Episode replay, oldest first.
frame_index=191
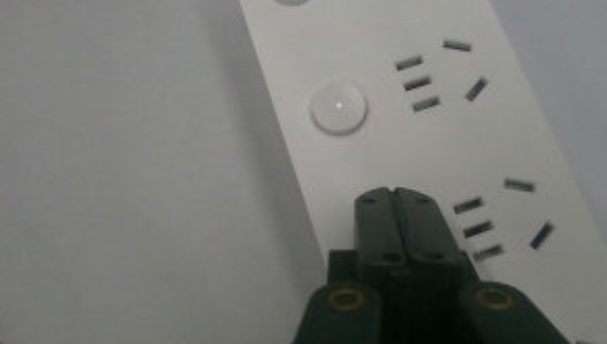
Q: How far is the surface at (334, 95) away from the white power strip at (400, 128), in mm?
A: about 20 millimetres
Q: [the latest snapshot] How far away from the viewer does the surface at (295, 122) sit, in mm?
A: about 121 millimetres
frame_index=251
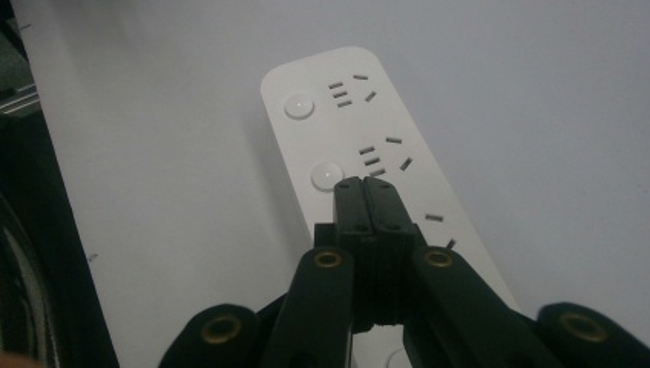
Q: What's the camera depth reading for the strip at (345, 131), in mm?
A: about 164 millimetres
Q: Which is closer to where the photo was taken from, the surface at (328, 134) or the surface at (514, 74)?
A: the surface at (328, 134)
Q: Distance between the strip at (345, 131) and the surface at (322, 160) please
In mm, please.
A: about 19 millimetres
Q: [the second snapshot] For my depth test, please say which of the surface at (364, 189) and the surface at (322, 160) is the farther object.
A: the surface at (322, 160)
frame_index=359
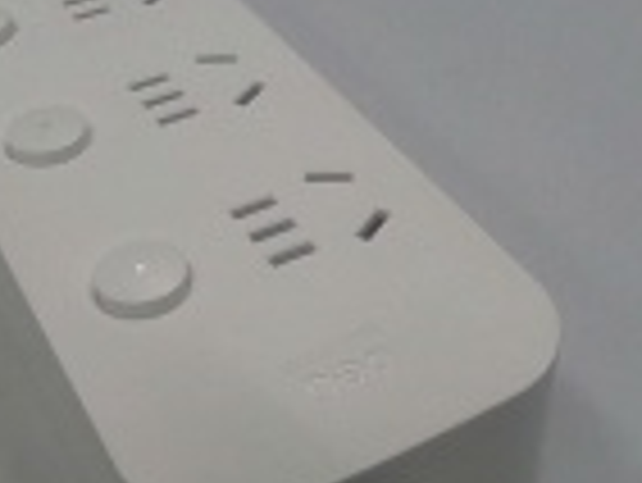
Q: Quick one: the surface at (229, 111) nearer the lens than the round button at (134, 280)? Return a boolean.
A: false
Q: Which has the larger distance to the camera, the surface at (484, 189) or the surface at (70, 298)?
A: the surface at (484, 189)
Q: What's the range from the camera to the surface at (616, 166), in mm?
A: about 222 millimetres
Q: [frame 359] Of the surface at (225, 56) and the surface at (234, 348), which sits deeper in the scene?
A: the surface at (225, 56)
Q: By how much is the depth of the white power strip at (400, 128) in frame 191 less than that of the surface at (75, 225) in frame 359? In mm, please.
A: 41 millimetres
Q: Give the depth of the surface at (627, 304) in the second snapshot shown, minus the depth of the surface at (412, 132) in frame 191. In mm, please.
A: 43 millimetres
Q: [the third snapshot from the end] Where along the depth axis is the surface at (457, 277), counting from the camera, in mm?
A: about 71 millimetres
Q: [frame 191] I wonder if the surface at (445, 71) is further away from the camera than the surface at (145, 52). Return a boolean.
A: false
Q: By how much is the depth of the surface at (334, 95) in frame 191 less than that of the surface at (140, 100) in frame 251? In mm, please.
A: 95 millimetres
